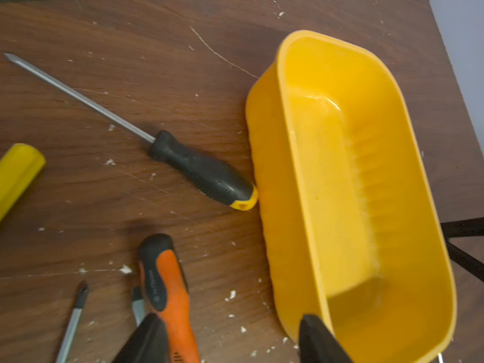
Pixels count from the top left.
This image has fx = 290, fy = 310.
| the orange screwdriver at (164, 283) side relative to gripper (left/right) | left |
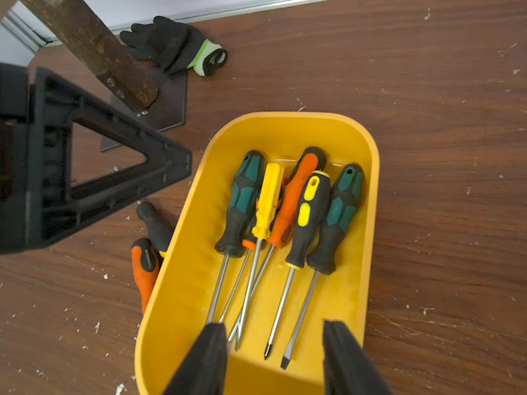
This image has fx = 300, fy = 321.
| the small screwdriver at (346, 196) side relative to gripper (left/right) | right |
